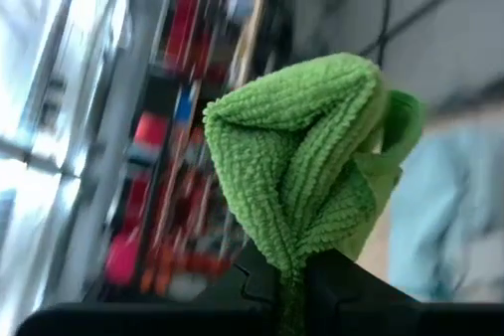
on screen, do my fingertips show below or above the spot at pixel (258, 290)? In the image, the fingertips are above the spot at pixel (258, 290).
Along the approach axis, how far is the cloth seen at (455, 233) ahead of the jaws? 0.168 m in the pointing direction.
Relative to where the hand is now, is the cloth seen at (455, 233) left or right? right
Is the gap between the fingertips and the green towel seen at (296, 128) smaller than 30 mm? No.
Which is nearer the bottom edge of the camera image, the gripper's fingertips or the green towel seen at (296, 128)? The gripper's fingertips are closer to the bottom edge than the green towel seen at (296, 128).
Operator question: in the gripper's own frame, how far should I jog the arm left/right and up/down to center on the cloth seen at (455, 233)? The gripper should go 0.184 m to the right and 0.095 m down.
